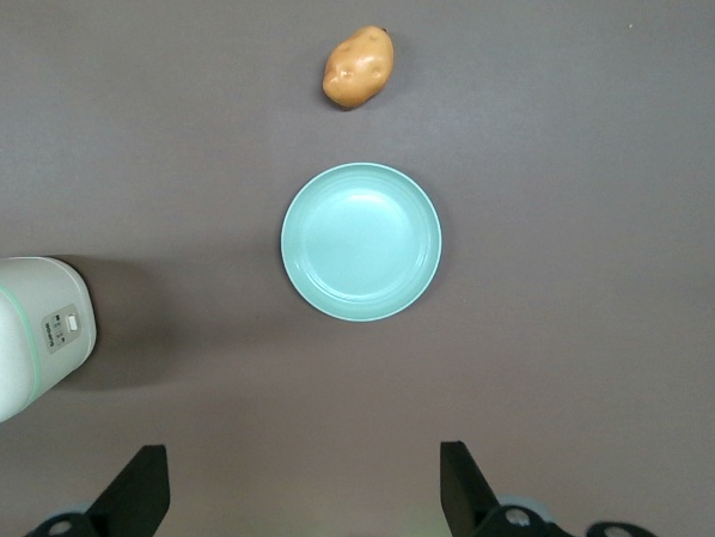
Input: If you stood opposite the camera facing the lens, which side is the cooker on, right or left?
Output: right
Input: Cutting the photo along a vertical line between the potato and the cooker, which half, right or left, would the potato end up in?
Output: right
